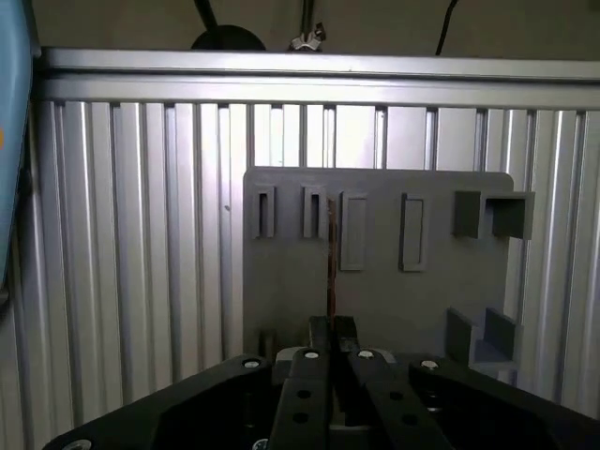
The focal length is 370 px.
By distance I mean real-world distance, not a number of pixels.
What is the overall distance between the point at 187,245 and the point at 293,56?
16.2cm

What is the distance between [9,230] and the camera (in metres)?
0.248

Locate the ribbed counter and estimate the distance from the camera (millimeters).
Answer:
[142,234], 281 millimeters

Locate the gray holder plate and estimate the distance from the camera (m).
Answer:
(281, 272), 0.280 m

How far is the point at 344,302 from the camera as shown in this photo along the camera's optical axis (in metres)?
0.285

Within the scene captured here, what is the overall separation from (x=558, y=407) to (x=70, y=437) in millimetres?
110

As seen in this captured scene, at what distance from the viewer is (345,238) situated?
10.65 inches

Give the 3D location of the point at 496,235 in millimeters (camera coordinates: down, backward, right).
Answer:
(5, -285, 152)

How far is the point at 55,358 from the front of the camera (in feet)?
0.945

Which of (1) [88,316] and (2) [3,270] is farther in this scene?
(1) [88,316]

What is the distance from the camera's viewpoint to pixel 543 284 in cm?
29.9

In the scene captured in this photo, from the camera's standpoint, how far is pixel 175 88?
0.891 ft

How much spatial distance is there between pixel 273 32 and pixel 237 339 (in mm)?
1015

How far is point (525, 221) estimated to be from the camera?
248 millimetres

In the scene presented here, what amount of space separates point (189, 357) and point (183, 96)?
0.201 metres

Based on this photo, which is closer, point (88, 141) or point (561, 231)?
point (88, 141)

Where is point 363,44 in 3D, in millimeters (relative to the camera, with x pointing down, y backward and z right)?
(-534, -1066, 181)

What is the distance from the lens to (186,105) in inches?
10.77
